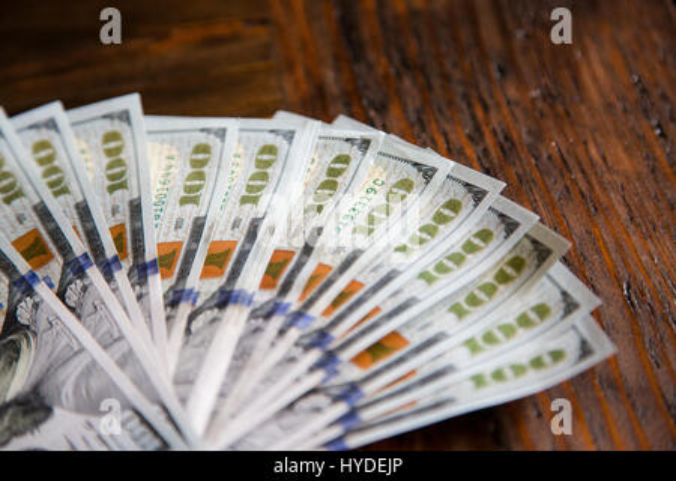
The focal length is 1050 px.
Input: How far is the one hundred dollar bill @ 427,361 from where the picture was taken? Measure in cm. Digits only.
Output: 25.5
